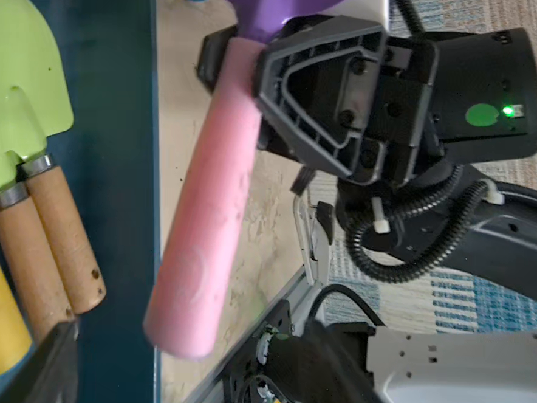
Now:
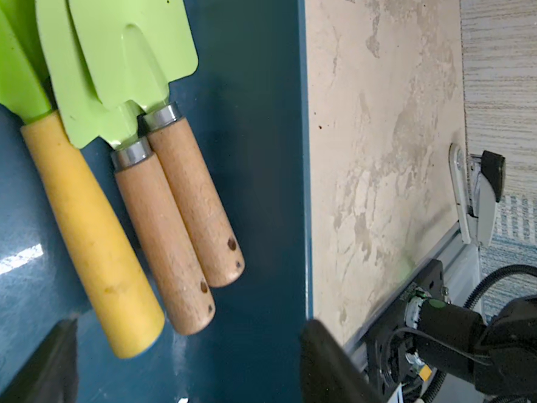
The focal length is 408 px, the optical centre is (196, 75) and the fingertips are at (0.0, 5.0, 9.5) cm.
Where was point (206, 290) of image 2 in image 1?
[71, 315]
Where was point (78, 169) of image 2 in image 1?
out of view
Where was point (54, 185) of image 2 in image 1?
out of view
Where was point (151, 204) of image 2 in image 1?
[24, 239]
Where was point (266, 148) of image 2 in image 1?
[127, 190]
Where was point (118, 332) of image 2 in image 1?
out of view
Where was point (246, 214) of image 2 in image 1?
[109, 249]
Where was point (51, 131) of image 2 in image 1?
out of view
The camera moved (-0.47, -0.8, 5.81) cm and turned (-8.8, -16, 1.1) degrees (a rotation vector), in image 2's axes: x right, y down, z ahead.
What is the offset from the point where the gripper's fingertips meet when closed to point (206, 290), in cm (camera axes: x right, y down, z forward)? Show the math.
In image 1: (71, 315)
Lens distortion: small
Corrected for the turn = (71, 315) rotated by (8.8, 16, -1.1) degrees = (197, 230)
Disparity in y = 230 - 290 = -60 px
Pixels from centre = 230 - 75 = 155 px
Depth = (focal length · move down - pixels from centre · move ahead) / disparity = (408 · (-0.8) - 155 · 5.81) / (-60) = (-326.4 - 900.55) / (-60) = -1226.95 / (-60) = 20.4 cm
Right of the camera ≈ 0.5 cm
Down from the camera ≈ 10.2 cm
From the fingertips = (right, down, depth) - fingertips = (0.5, 10.2, 20.4) - (0.0, 5.0, 9.5) = (0.5, 5.2, 10.9) cm
Between the fingers? no
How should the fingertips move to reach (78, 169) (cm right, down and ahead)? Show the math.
In image 1: out of view, so can't triangulate
Estimated depth ≈ 16.6 cm
Right of the camera ≈ -4.8 cm
Down from the camera ≈ 3.6 cm
From the fingertips = (right, down, depth) - fingertips = (-4.8, 3.6, 16.6) - (0.0, 5.0, 9.5) = (-4.8, -1.4, 7.1) cm
Between the fingers? no
